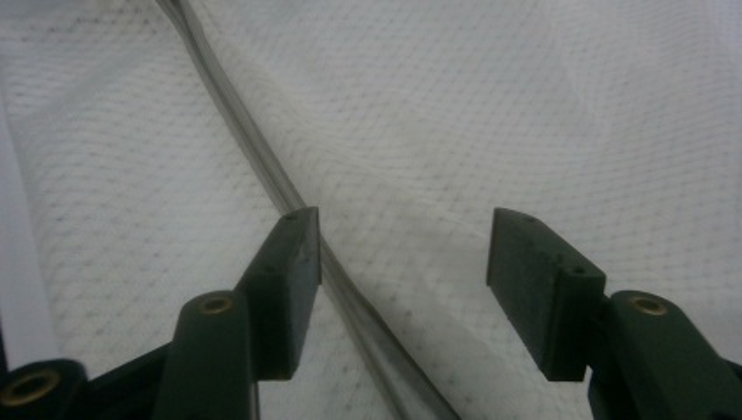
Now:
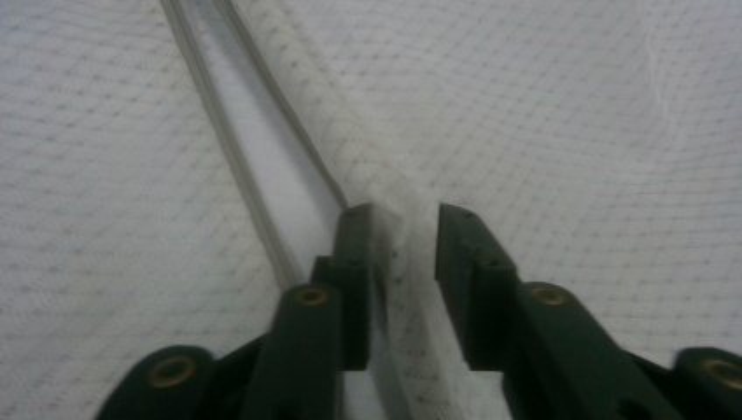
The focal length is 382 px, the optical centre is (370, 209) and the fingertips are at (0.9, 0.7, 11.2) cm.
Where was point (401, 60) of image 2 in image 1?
[382, 95]
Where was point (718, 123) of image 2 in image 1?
[632, 111]
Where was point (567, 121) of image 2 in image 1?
[517, 123]
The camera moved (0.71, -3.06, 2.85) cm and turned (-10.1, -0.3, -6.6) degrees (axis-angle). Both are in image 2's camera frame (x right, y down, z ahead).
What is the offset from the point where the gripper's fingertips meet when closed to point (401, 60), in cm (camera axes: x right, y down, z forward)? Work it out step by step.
Same point in image 1: (382, 95)
Lens distortion: small
Without the rotation = (382, 95) rotated by (10.1, 0.3, 6.6) degrees = (403, 19)
Disparity in y = 19 − 60 = -41 px
Pixels from centre = 19 − 209 = -190 px
Depth = (focal length × move down − pixels from centre × move ahead) / disparity = (382 × (-3.06) − (-190) × 2.85) / (-41) = (-1168.92 − (-541.5)) / (-41) = -627.42 / (-41) = 15.3 cm
Right of the camera = (x − centre x) × depth / focal length = (401 − 370) × 15.3 / 382 = 1.2 cm
Down from the camera = (y − centre y) × depth / focal length = (60 − 209) × 15.3 / 382 = -6.0 cm
Offset = (right, down, depth) − fingertips = (1.2, -6.0, 15.3) − (0.9, 0.7, 11.2) = (0.3, -6.7, 4.1) cm
Is that point where the fingertips would close? no
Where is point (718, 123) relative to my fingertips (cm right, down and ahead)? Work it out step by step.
Same point in image 1: (632, 111)
Lens distortion: small
Without the rotation = (632, 111) rotated by (10.1, 0.3, 6.6) degrees = (664, 68)
Disparity in y = 68 − 123 = -55 px
Pixels from centre = 68 − 209 = -141 px
Depth = (focal length × move down − pixels from centre × move ahead) / disparity = (382 × (-3.06) − (-141) × 2.85) / (-55) = (-1168.92 − (-401.85)) / (-55) = -767.07 / (-55) = 13.9 cm
Right of the camera ≈ 12.8 cm
Down from the camera ≈ -3.2 cm
Offset = (right, down, depth) − fingertips = (12.8, -3.2, 13.9) − (0.9, 0.7, 11.2) = (11.9, -3.9, 2.7) cm
Is that point where the fingertips would close? no
